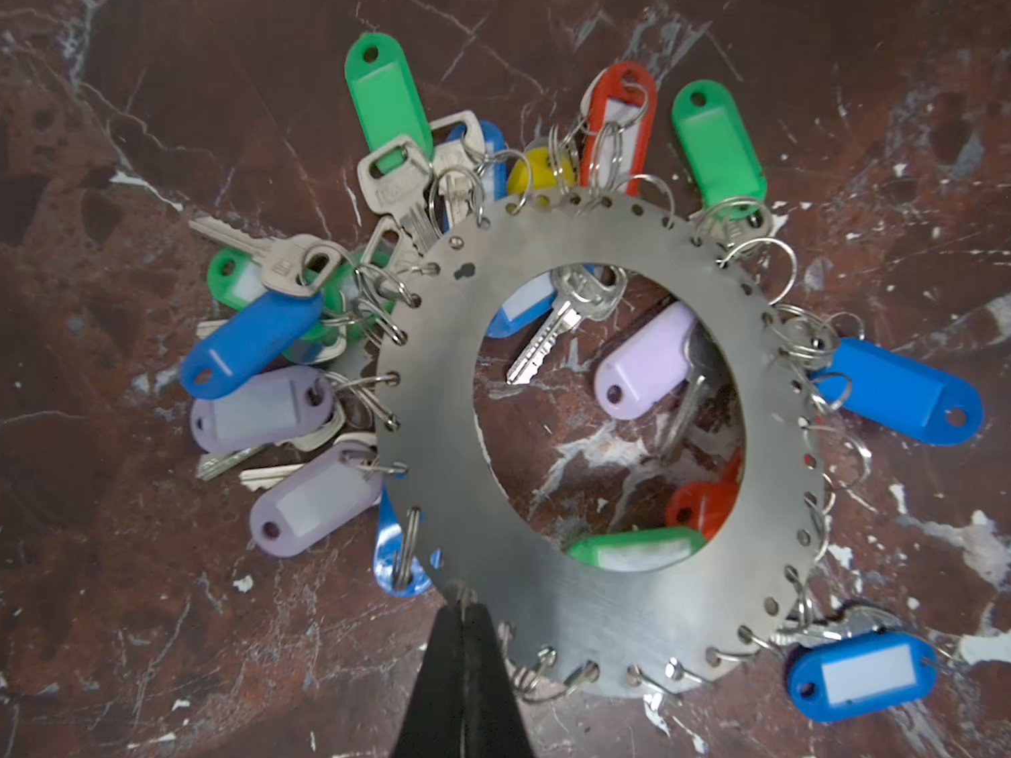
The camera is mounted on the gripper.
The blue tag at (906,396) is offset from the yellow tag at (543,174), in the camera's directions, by 11.5 cm to the right, 7.1 cm down and 1.0 cm back.
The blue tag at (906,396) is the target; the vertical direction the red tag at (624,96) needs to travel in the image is down.
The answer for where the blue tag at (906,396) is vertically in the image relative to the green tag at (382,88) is down.
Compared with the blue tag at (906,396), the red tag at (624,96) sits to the left in the photo.
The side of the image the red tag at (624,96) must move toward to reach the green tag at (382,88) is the left.
